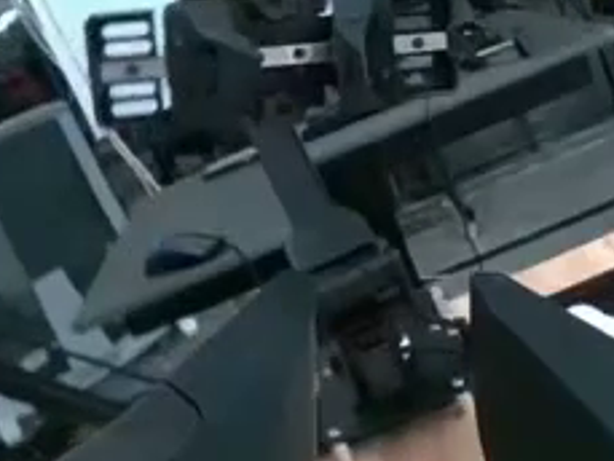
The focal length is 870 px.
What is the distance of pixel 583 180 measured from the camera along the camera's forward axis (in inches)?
129.87

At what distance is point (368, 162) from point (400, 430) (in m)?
0.448

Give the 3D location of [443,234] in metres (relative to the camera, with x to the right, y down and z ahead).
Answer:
(0.536, 0.009, 3.408)

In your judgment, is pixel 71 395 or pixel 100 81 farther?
pixel 71 395

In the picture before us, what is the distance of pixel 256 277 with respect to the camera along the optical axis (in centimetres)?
110.3

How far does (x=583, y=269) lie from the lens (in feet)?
2.651

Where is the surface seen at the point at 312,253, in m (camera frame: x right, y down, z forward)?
(0.005, 0.017, 0.700)

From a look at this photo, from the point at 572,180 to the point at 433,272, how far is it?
706 mm

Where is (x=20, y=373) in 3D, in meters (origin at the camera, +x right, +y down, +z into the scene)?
(-0.227, 0.112, 0.704)

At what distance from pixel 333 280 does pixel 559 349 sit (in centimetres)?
60.6

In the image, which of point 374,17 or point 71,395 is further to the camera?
point 71,395

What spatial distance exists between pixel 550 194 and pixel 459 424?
9.127ft

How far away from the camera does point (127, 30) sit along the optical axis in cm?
43.0

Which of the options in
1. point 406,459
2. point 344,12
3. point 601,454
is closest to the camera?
point 601,454

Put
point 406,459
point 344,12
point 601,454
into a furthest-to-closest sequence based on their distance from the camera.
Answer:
1. point 406,459
2. point 344,12
3. point 601,454

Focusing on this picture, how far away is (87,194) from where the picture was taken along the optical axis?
6.809 feet

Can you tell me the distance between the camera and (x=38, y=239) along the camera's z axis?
2.060 m

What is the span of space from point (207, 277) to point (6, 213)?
42.68 inches

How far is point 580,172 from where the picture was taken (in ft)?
11.147

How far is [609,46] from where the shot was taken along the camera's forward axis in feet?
3.468

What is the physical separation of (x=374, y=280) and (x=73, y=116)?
1508mm

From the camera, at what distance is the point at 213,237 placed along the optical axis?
1.146m
